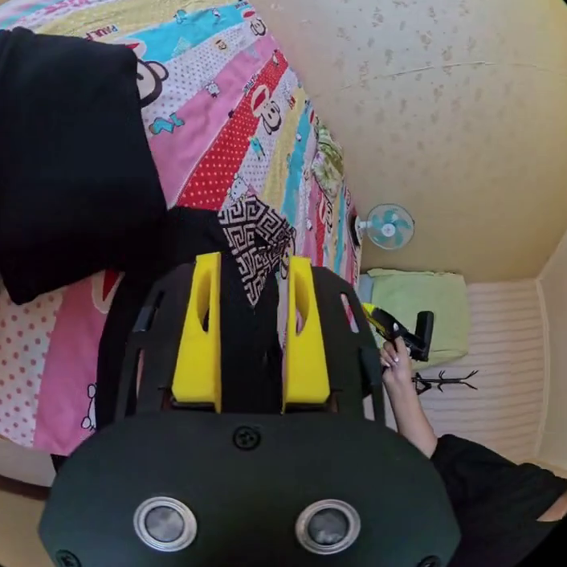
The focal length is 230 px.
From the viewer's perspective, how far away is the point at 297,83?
0.866m

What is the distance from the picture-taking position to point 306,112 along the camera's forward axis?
3.055 ft

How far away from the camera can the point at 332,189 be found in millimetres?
1102

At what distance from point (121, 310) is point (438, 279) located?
8.474 feet

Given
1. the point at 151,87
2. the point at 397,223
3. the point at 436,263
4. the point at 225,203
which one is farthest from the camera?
the point at 436,263

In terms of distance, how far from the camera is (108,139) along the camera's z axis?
0.159 m

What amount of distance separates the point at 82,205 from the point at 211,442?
22.5 cm

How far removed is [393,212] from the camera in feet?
4.520

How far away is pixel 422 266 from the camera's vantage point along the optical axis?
2126 millimetres

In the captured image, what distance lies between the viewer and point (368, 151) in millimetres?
1215

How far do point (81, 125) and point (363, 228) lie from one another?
1729 millimetres

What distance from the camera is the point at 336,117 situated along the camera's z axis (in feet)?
3.472

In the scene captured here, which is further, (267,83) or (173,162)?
(267,83)

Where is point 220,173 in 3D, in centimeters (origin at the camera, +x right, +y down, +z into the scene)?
(-13.8, -24.4, 45.5)

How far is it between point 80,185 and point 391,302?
94.50 inches

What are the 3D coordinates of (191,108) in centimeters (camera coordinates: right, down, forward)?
(-18.9, -37.3, 36.4)

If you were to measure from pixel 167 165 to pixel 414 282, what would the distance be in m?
2.397

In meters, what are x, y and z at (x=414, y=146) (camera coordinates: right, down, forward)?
(0.818, -0.791, 1.090)

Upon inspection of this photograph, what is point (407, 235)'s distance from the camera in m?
1.397

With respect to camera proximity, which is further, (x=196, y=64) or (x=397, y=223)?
(x=397, y=223)

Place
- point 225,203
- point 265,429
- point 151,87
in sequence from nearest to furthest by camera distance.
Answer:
1. point 265,429
2. point 151,87
3. point 225,203

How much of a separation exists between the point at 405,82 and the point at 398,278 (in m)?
1.818

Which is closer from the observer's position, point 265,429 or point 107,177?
point 265,429
